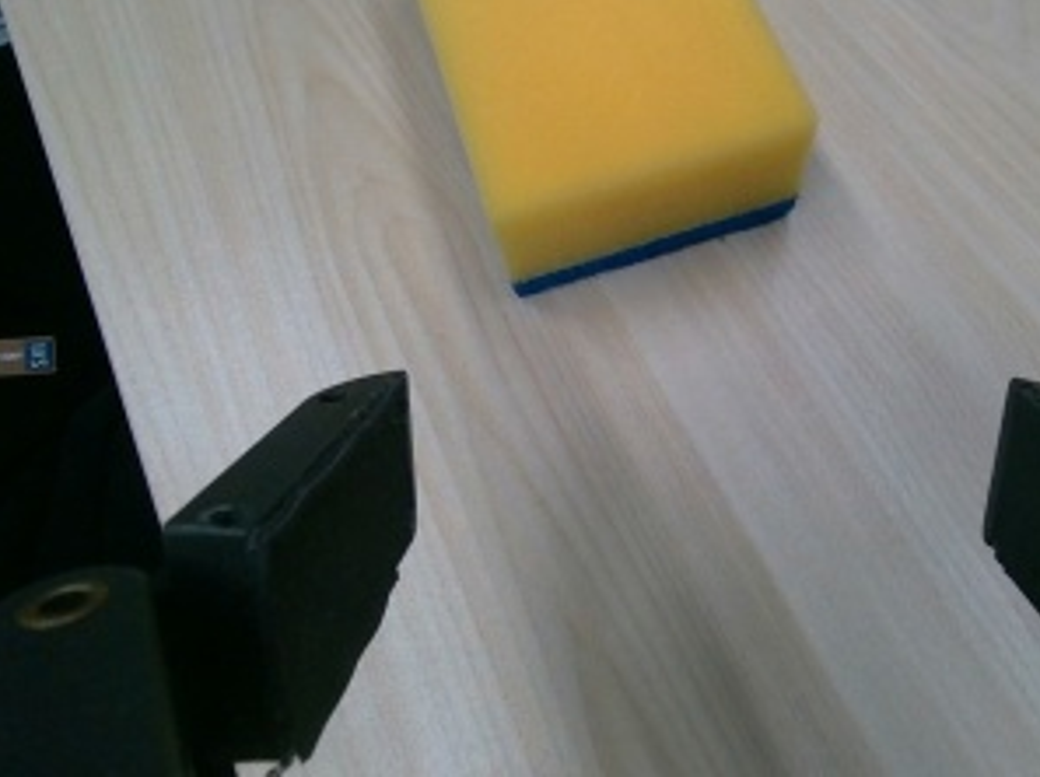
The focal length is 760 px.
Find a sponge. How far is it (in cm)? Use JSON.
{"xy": [635, 113], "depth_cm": 15.3}
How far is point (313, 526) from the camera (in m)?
0.070
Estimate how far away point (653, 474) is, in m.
0.161
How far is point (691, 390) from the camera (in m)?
0.168
